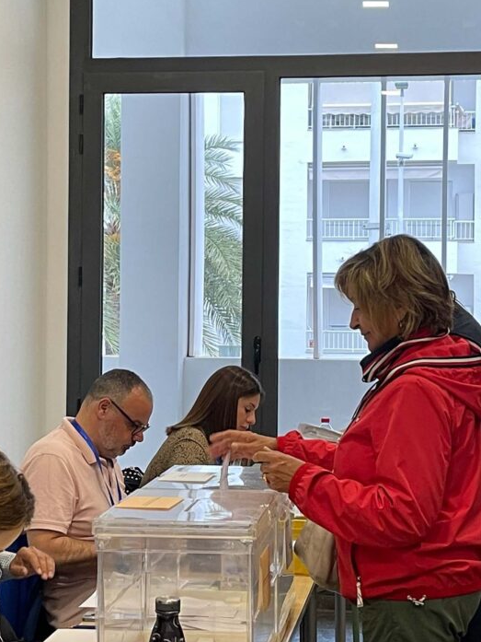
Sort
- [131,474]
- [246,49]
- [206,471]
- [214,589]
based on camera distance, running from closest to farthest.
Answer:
[214,589]
[206,471]
[131,474]
[246,49]

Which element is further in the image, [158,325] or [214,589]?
[158,325]

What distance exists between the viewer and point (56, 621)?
2.98 metres

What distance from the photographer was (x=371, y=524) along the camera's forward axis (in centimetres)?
217

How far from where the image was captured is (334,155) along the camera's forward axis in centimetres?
515

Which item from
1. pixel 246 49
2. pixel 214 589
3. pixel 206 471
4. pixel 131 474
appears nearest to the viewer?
pixel 214 589

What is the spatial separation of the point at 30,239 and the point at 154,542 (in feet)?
10.1

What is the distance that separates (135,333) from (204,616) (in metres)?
3.16

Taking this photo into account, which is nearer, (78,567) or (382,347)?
(382,347)

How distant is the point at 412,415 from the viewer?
2176 millimetres

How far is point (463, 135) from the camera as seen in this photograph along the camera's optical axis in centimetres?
511

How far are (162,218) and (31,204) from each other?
600 mm

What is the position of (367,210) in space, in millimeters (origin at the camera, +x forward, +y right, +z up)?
(5150, 575, 500)

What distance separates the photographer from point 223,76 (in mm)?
5083

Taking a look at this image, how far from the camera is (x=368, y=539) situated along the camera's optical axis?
7.30 ft

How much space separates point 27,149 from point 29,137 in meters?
0.06

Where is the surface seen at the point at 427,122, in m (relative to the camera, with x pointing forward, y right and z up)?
(5.12, 0.84, 0.90)

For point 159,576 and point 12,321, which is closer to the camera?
point 159,576

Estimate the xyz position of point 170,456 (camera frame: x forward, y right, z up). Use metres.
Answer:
(3.42, -0.21, -0.41)

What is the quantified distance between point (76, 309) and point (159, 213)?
0.58 metres

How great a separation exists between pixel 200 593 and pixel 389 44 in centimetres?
350

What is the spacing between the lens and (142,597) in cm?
212

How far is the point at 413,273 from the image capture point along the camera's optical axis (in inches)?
91.2
